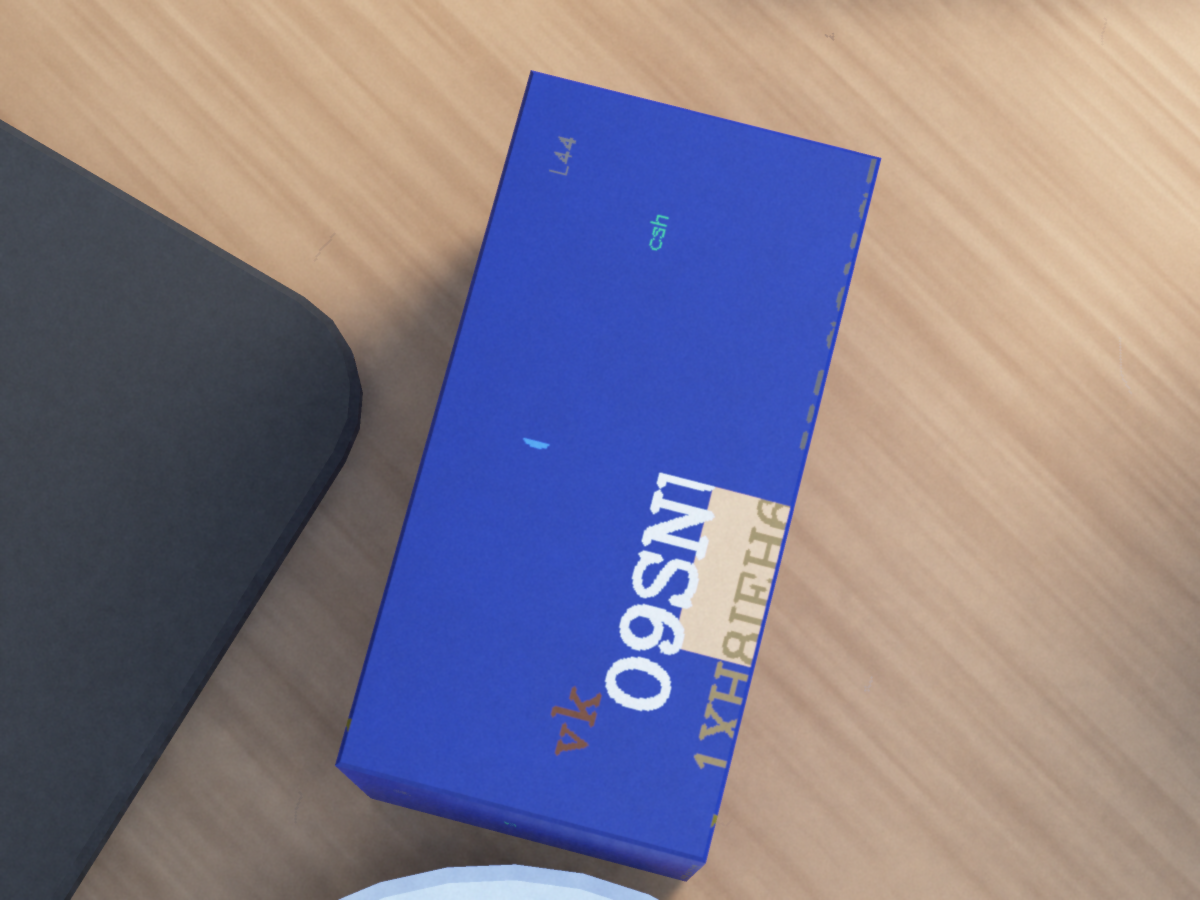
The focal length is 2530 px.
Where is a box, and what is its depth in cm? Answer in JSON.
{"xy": [610, 478], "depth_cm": 45.7}
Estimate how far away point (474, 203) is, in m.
0.553
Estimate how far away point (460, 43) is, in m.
0.561
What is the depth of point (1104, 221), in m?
0.554
